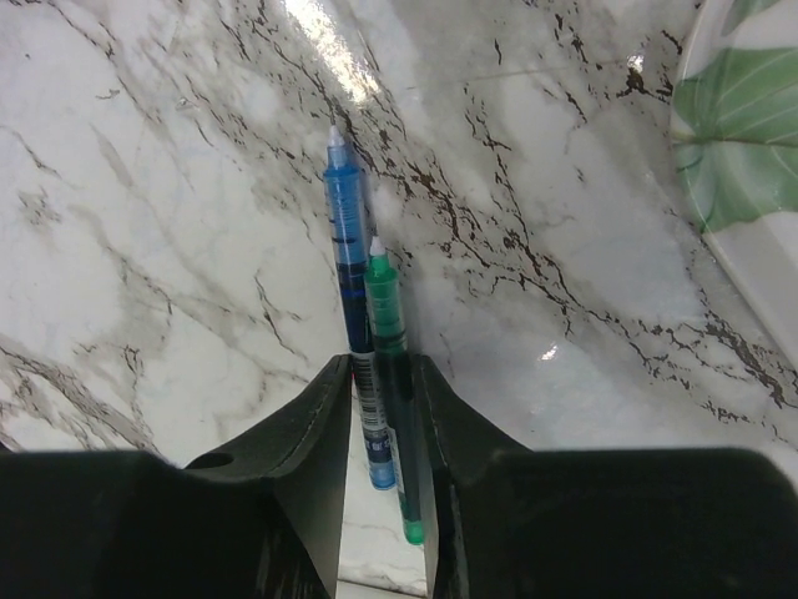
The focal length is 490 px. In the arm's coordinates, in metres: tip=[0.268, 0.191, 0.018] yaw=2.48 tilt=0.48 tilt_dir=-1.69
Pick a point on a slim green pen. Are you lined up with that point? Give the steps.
Slim green pen: pixel (387, 318)
Spot straight below the gripper: (382, 366)
Offset right in the picture ≈ 0.004 m
Offset up in the picture ≈ 0.021 m
Picture right, in the arm's axes = (cos(yaw), sin(yaw)) = (cos(2.48), sin(2.48)) = (-0.789, 0.614)
Picture up, in the arm's axes = (-sin(yaw), cos(yaw)) = (-0.614, -0.789)
Move = offset right · picture right + offset up · picture up = 0.004 · (-0.789, 0.614) + 0.021 · (-0.614, -0.789) = (-0.016, -0.014) m
New position = tip + move = (0.268, 0.191) + (-0.016, -0.014) = (0.252, 0.177) m
Distance to move = √((-0.016)² + (-0.014)²) = 0.021 m
Lined up (within 0.02 m)? 0.021 ≥ 0.02, so no
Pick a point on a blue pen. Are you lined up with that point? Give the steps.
Blue pen: pixel (342, 175)
Spot straight below the gripper: (382, 366)
Offset right in the picture ≈ -0.008 m
Offset up in the picture ≈ 0.059 m
Picture right, in the arm's axes = (cos(yaw), sin(yaw)) = (cos(2.48), sin(2.48)) = (-0.789, 0.614)
Picture up, in the arm's axes = (-sin(yaw), cos(yaw)) = (-0.614, -0.789)
Move = offset right · picture right + offset up · picture up = -0.008 · (-0.789, 0.614) + 0.059 · (-0.614, -0.789) = (-0.030, -0.051) m
New position = tip + move = (0.268, 0.191) + (-0.030, -0.051) = (0.238, 0.140) m
Distance to move = √((-0.030)² + (-0.051)²) = 0.059 m
Lined up (within 0.02 m)? 0.059 ≥ 0.02, so no
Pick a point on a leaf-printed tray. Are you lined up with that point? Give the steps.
Leaf-printed tray: pixel (736, 90)
Spot straight below the gripper: (382, 366)
Offset right in the picture ≈ 0.075 m
Offset up in the picture ≈ 0.079 m
Picture right, in the arm's axes = (cos(yaw), sin(yaw)) = (cos(2.48), sin(2.48)) = (-0.789, 0.614)
Picture up, in the arm's axes = (-sin(yaw), cos(yaw)) = (-0.614, -0.789)
Move = offset right · picture right + offset up · picture up = 0.075 · (-0.789, 0.614) + 0.079 · (-0.614, -0.789) = (-0.108, -0.016) m
New position = tip + move = (0.268, 0.191) + (-0.108, -0.016) = (0.160, 0.175) m
Distance to move = √((-0.108)² + (-0.016)²) = 0.109 m
Lined up (within 0.02 m)? 0.109 ≥ 0.02, so no
